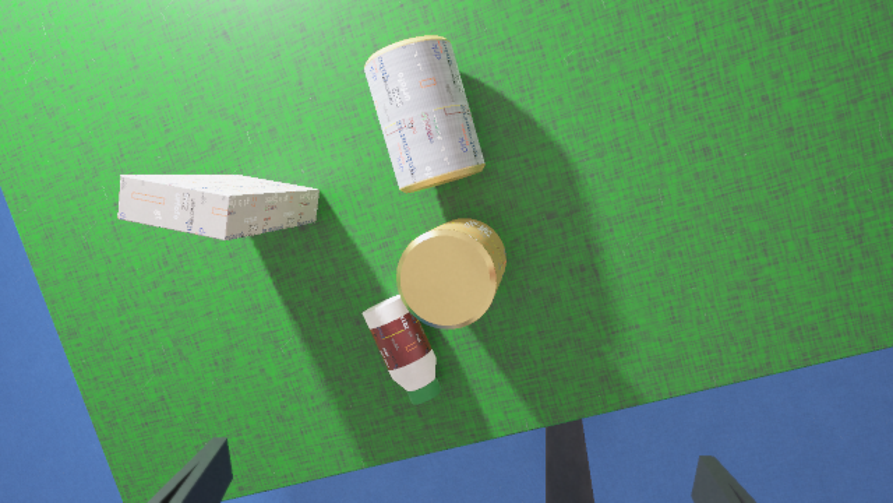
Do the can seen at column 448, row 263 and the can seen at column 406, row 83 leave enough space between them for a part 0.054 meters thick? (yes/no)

no

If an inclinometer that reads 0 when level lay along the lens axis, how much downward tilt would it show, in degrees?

77 deg

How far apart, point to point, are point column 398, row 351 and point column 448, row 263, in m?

0.125 meters

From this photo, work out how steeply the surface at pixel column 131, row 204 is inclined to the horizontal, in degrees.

0 deg

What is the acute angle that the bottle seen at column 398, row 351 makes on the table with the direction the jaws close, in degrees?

64 deg

